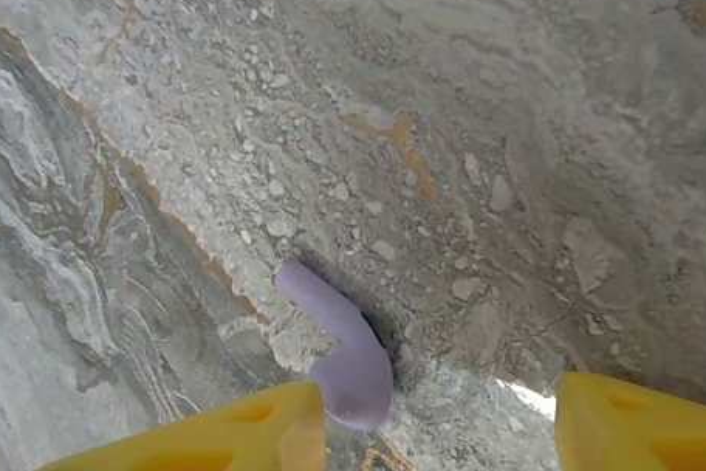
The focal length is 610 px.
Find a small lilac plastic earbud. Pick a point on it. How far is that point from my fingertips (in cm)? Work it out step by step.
Where the fingertips would meet: pixel (439, 404), depth ~ 9.3 cm
Small lilac plastic earbud: pixel (356, 374), depth ~ 10.3 cm
Ahead = object depth - fingertip depth = 10.3 - 9.3 = 1.0 cm
Right of the fingertips ~ -1.4 cm
Down from the fingertips ~ -0.2 cm
Distance = sqrt(ahead**2 + right**2 + down**2) = sqrt(1.0**2 + (-1.4)**2 + (-0.2)**2) = 1.7 cm
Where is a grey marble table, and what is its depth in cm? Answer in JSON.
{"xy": [632, 36], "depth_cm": 8.0}
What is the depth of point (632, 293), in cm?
8.7
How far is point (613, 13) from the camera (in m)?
0.081
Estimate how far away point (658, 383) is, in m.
0.088
